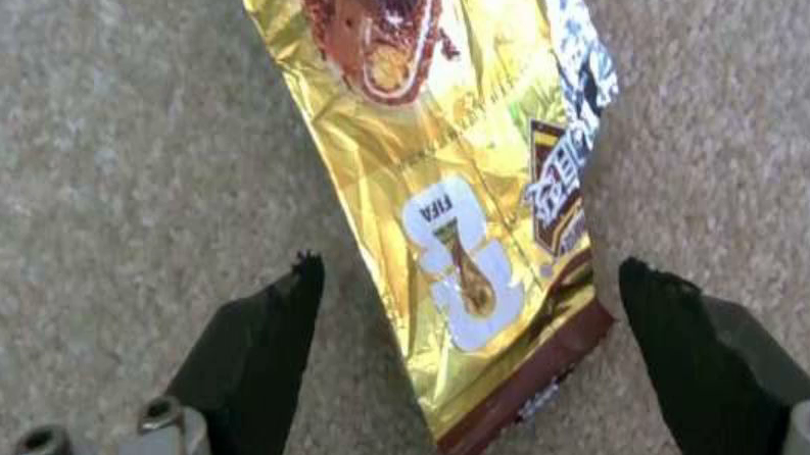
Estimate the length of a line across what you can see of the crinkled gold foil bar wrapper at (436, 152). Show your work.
Real span ~ 7.0 cm
Endpoints: (337, 196), (616, 75)
Span in the image = sqrt((616 - 337)**2 + (196 - 75)**2) = 304 px
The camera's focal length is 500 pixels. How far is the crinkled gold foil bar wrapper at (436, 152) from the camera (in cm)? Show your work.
Depth = focal length * real span / span in the image = 500 * 7.0 / 304 = 11.5 cm
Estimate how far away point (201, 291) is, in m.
0.127
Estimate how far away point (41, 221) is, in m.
0.123
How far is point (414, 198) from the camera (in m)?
0.115
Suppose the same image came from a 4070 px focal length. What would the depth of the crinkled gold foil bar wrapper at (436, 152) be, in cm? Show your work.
Depth = focal length * real span / span in the image = 4070 * 7.0 / 304 = 93.7 cm
